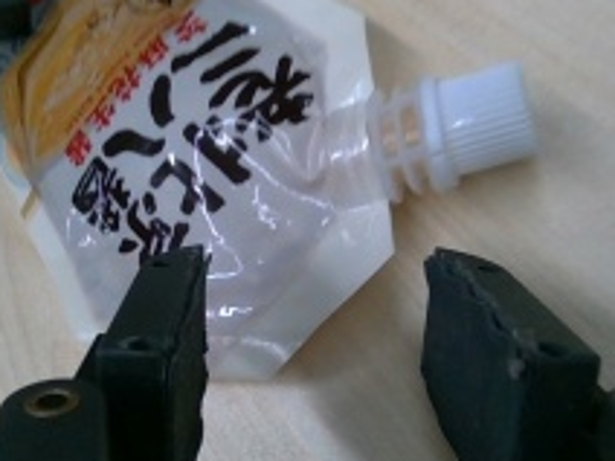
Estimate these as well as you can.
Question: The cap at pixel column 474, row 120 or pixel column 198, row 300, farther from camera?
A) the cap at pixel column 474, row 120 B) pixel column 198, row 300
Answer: A

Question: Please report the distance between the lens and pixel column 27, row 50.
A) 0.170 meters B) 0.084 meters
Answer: A

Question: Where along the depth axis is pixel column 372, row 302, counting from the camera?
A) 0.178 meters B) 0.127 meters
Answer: B

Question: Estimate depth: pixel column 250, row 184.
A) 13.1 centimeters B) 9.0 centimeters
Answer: A

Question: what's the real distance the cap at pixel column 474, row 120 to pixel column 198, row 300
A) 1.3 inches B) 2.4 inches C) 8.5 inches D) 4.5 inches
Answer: B

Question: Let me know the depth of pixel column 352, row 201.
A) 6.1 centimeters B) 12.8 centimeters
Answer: B

